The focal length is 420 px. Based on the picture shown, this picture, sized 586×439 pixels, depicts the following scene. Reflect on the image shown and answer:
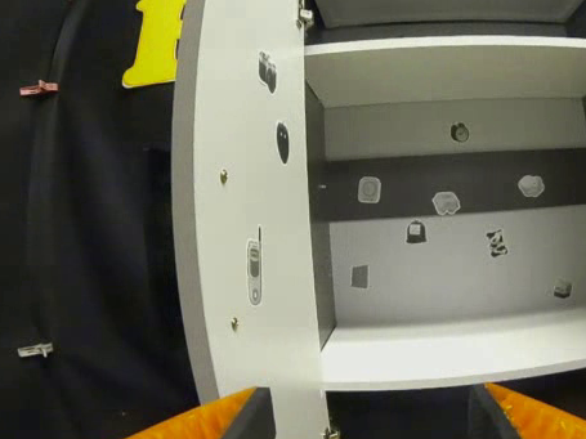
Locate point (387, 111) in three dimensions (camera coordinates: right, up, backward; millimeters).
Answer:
(165, 220, -699)

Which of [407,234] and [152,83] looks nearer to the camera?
[407,234]

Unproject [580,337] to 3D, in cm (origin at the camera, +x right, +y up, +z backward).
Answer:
(38.2, -19.5, -44.2)

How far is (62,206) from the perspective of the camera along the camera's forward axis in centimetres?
92.0

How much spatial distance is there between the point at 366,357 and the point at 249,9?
18.95 inches

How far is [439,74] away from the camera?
1.786 ft

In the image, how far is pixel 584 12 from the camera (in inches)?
19.83

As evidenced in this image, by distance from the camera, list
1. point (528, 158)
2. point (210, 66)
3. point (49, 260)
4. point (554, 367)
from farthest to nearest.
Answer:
point (49, 260) > point (528, 158) > point (554, 367) > point (210, 66)

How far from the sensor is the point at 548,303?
2.084ft

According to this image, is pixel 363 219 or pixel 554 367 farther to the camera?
pixel 363 219

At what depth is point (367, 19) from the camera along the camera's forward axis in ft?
2.21

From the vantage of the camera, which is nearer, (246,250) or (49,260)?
(246,250)

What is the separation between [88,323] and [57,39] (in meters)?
0.89

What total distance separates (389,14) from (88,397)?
3.943 feet

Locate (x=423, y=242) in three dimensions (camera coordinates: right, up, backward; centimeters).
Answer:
(22.5, -4.8, -69.0)

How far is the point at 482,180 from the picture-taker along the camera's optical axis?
2.174 ft

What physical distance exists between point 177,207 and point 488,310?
0.64 m

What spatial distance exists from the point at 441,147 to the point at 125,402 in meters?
1.00

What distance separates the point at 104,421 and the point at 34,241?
1.777ft

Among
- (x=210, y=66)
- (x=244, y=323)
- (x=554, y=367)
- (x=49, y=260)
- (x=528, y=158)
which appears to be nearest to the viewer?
(x=210, y=66)

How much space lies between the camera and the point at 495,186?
657 mm

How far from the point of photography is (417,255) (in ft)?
2.27

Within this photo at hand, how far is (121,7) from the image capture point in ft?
3.19
